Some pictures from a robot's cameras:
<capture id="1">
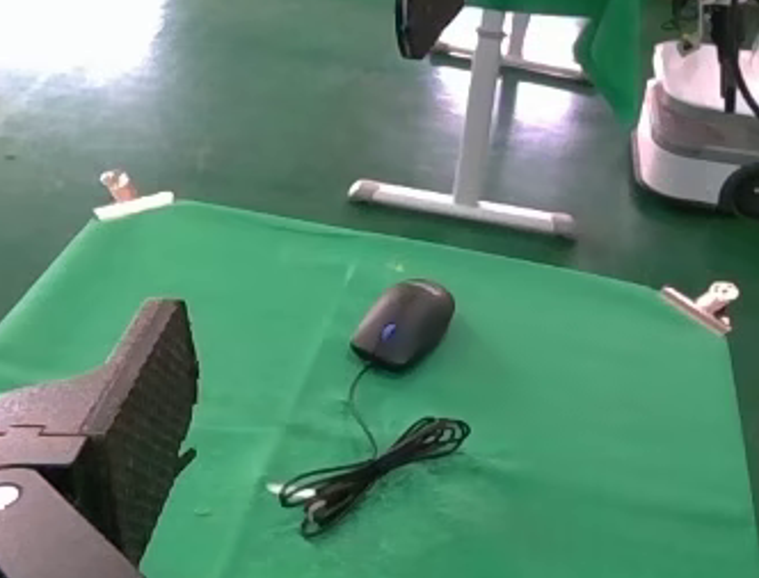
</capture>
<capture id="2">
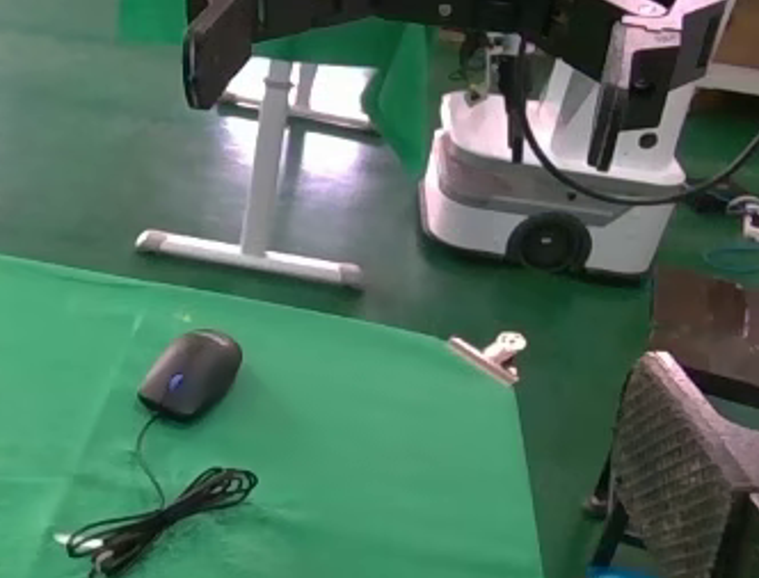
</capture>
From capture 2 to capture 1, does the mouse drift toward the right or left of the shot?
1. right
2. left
1
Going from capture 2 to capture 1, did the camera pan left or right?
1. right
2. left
2
